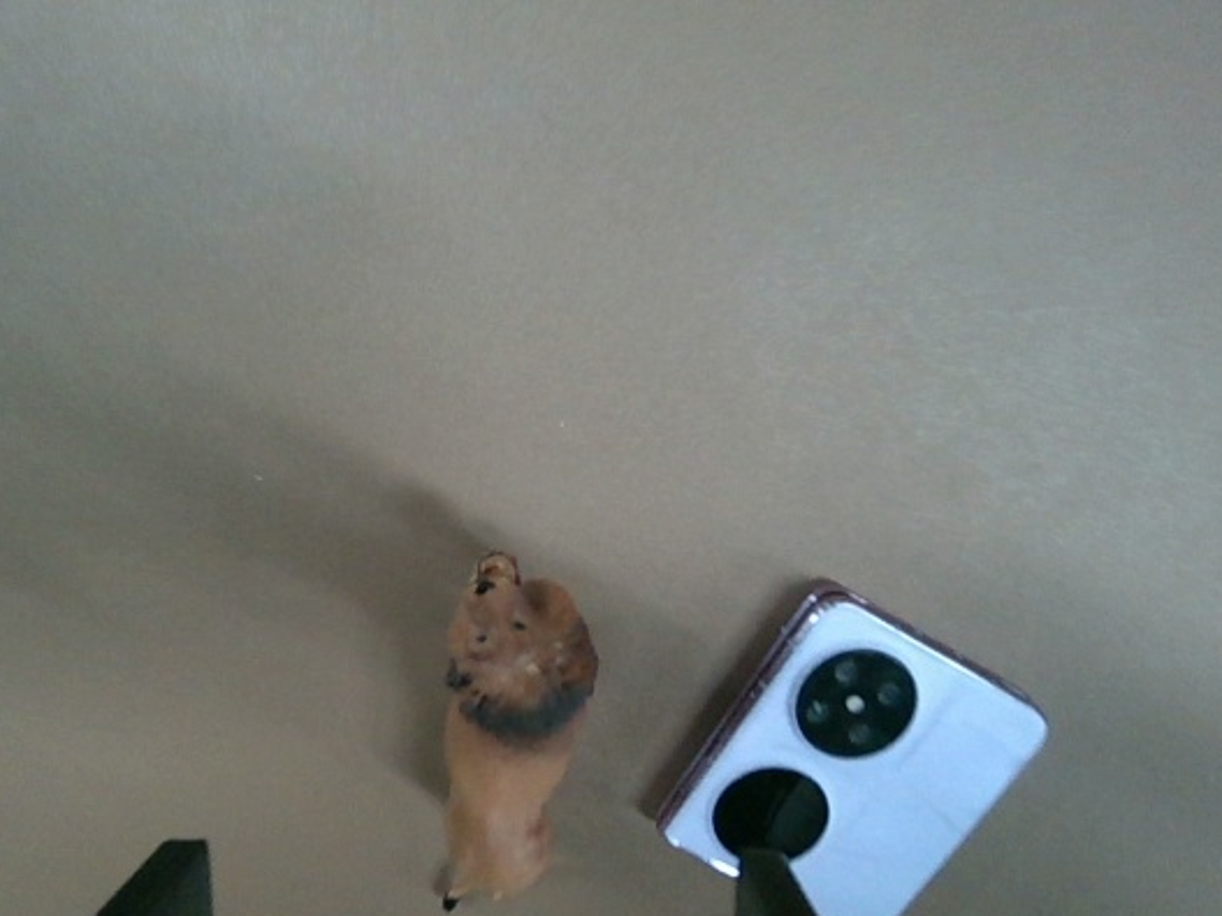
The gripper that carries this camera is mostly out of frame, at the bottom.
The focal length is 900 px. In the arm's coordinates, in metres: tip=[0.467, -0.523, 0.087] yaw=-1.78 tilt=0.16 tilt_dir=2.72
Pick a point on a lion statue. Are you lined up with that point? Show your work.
Lion statue: at (513, 745)
Going straight down, the gripper lands at: (490, 802)
Gap right in the picture ~ 0.006 m
Gap up in the picture ~ 0.018 m
Picture right, in the arm's axes = (cos(yaw), sin(yaw)) = (cos(-1.78), sin(-1.78)) = (-0.208, -0.978)
Picture up, in the arm's axes = (-sin(yaw), cos(yaw)) = (0.978, -0.208)
Move = gap right * picture right + gap up * picture up = 0.006 * (-0.208, -0.978) + 0.018 * (0.978, -0.208) = (0.016, -0.010) m
Target = tip + move = (0.467, -0.523) + (0.016, -0.010) = (0.483, -0.533) m
Length of the move = sqrt(0.016**2 + (-0.010)**2) = 0.019 m
Lined up (within 0.02 m)? 0.019 < 0.02, so yes
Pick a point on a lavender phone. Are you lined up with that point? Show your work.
Lavender phone: at (861, 754)
Going straight down, the gripper lands at: (490, 802)
Gap right in the picture ~ 0.095 m
Gap up in the picture ~ -0.006 m (measured parallel to the ground, though from here the point appears above the landing spot)
Picture right, in the arm's axes = (cos(yaw), sin(yaw)) = (cos(-1.78), sin(-1.78)) = (-0.208, -0.978)
Picture up, in the arm's axes = (-sin(yaw), cos(yaw)) = (0.978, -0.208)
Move = gap right * picture right + gap up * picture up = 0.095 * (-0.208, -0.978) + (-0.006) * (0.978, -0.208) = (-0.026, -0.092) m
Target = tip + move = (0.467, -0.523) + (-0.026, -0.092) = (0.441, -0.615) m
Length of the move = sqrt((-0.026)**2 + (-0.092)**2) = 0.096 m
Lined up (within 0.02 m)? 0.096 >= 0.02, so no
